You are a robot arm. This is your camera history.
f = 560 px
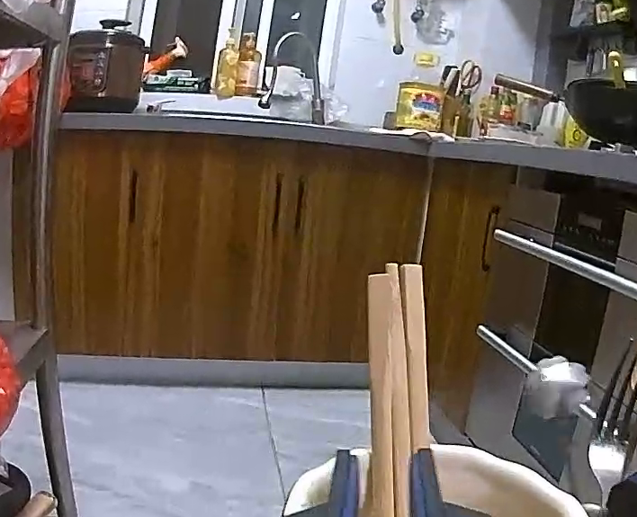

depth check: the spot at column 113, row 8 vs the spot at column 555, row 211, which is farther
I'd go with the spot at column 113, row 8.
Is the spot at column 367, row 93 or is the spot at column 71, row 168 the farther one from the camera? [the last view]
It's the spot at column 367, row 93.
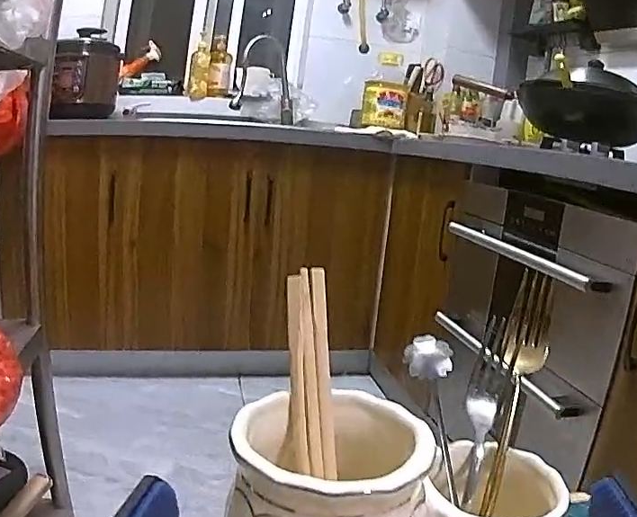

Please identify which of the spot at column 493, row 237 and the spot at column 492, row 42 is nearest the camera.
The spot at column 493, row 237 is closer to the camera.
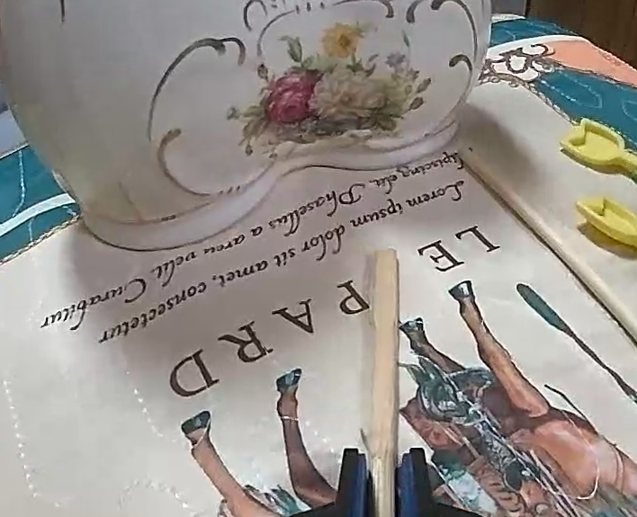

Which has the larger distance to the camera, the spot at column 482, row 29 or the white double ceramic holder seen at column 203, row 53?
The spot at column 482, row 29 is further.
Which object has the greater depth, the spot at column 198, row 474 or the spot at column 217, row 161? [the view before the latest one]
The farther one is the spot at column 217, row 161.
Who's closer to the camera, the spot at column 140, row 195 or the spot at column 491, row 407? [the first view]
The spot at column 491, row 407 is closer to the camera.
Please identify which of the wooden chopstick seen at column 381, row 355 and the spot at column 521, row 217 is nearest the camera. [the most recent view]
The wooden chopstick seen at column 381, row 355 sits closer.
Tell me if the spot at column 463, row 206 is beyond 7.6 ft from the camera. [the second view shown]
no
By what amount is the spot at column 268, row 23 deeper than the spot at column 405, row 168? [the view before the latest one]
The spot at column 268, row 23 sits 1.8 ft further back.
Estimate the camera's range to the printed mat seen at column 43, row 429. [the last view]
The camera is 0.4 ft from the printed mat seen at column 43, row 429.
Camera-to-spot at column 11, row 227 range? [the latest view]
About 0.6 ft.
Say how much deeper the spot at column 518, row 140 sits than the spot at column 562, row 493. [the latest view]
It's 0.3 ft farther away.
